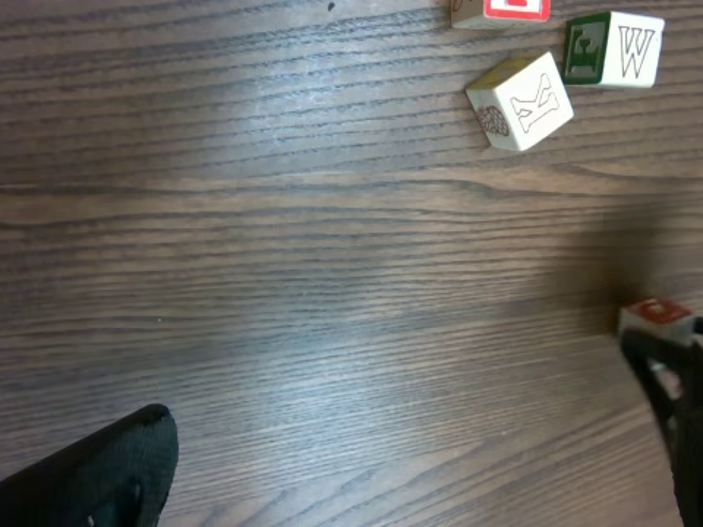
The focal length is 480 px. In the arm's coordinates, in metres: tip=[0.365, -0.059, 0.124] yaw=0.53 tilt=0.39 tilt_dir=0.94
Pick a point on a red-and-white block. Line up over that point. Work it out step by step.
Red-and-white block: at (655, 315)
Where the gripper would land: (311, 255)
Error right in the picture ~ 0.194 m
Error up in the picture ~ -0.050 m
Picture right, in the arm's axes = (cos(yaw), sin(yaw)) = (cos(0.53), sin(0.53)) = (0.863, 0.506)
Picture up, in the arm's axes = (-sin(yaw), cos(yaw)) = (-0.506, 0.863)
Move = error right * picture right + error up * picture up = 0.194 * (0.863, 0.506) + (-0.050) * (-0.506, 0.863) = (0.193, 0.055) m
Target = tip + move = (0.365, -0.059) + (0.193, 0.055) = (0.558, -0.004) m
Length of the move = sqrt(0.193**2 + 0.055**2) = 0.201 m
Lined up before the move (within 0.02 m)? 0.201 >= 0.02, so no
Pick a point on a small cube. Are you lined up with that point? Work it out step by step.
Small cube: at (519, 97)
Where the gripper would land: (311, 255)
Error right in the picture ~ 0.084 m
Error up in the picture ~ 0.068 m
Picture right, in the arm's axes = (cos(yaw), sin(yaw)) = (cos(0.53), sin(0.53)) = (0.863, 0.506)
Picture up, in the arm's axes = (-sin(yaw), cos(yaw)) = (-0.506, 0.863)
Move = error right * picture right + error up * picture up = 0.084 * (0.863, 0.506) + 0.068 * (-0.506, 0.863) = (0.038, 0.101) m
Target = tip + move = (0.365, -0.059) + (0.038, 0.101) = (0.403, 0.042) m
Length of the move = sqrt(0.038**2 + 0.101**2) = 0.108 m
Lined up (within 0.02 m)? 0.108 >= 0.02, so no
